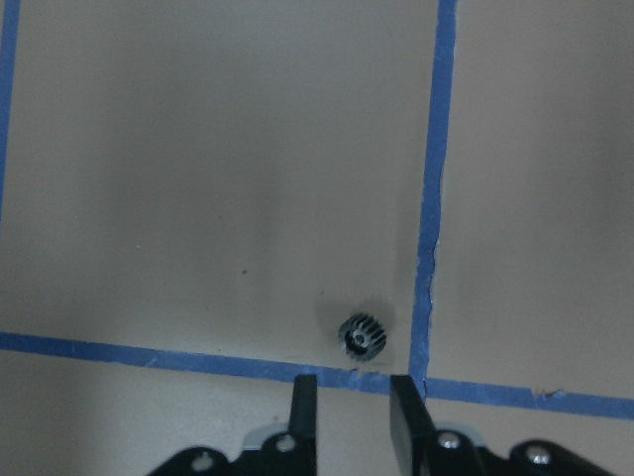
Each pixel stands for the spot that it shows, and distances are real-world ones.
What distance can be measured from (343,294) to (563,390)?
4.56 inches

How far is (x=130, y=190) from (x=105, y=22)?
3.81 inches

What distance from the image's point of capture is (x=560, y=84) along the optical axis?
22.5 cm

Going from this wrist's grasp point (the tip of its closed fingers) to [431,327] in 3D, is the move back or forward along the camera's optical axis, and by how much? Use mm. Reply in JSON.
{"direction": "forward", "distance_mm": 71}

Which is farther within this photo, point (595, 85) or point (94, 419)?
point (94, 419)

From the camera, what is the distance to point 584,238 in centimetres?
22.3

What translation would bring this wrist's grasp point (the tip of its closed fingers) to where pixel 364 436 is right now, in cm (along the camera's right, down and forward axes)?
(1.1, 4.3, 7.4)

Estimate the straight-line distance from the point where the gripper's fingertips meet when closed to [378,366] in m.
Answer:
0.077

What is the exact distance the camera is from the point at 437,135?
233mm

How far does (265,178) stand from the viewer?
0.801 ft

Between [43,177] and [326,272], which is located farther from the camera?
[43,177]

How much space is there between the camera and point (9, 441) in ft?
0.855

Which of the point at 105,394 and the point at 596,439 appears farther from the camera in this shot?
the point at 105,394

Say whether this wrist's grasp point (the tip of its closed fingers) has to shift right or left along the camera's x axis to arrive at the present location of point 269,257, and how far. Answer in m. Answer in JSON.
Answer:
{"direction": "left", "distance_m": 0.038}

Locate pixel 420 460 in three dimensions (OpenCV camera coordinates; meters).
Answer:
(0.026, 0.056, 0.117)

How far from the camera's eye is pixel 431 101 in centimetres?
23.3

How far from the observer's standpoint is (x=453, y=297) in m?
0.230

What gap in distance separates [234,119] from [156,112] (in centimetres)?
4.5

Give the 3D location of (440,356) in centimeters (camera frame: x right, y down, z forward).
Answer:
(6.1, 5.9, 23.0)

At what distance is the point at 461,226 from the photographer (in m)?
0.230

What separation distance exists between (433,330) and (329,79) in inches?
5.49

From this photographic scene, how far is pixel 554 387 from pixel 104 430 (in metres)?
0.237

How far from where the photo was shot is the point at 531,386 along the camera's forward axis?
0.736 ft

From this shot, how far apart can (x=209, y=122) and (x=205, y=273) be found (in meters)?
0.081

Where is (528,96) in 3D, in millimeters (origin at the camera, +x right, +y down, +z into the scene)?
(103, -70, 227)
